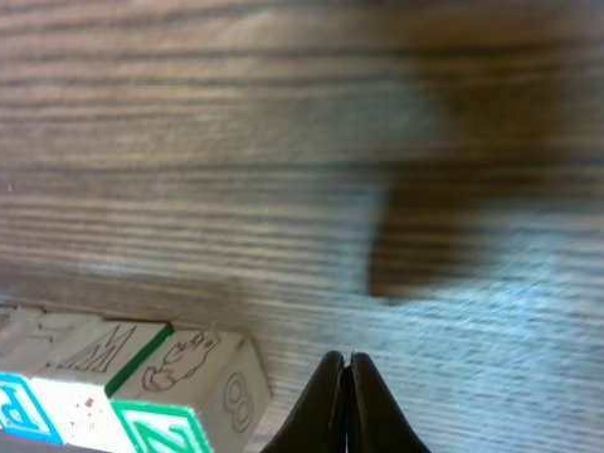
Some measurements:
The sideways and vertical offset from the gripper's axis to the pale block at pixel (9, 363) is 11 cm to the left and 2 cm down.
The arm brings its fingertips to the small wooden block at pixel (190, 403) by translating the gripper 4 cm to the left, 1 cm down and 0 cm forward.
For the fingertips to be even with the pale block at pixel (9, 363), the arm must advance 3 cm.
